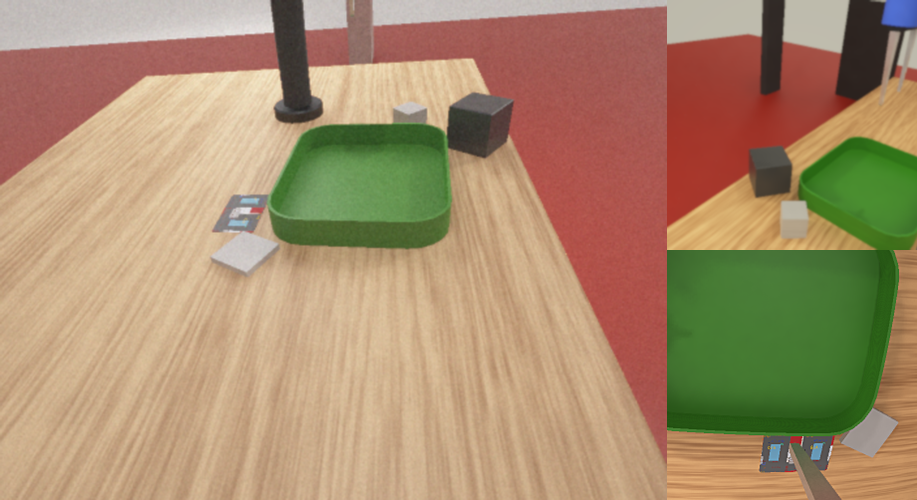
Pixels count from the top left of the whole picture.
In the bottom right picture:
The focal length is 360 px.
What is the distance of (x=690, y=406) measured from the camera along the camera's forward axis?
364 millimetres

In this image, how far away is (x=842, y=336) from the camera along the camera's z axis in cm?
37.3

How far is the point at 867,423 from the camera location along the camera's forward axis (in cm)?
41.7

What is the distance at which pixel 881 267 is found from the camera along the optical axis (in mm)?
352

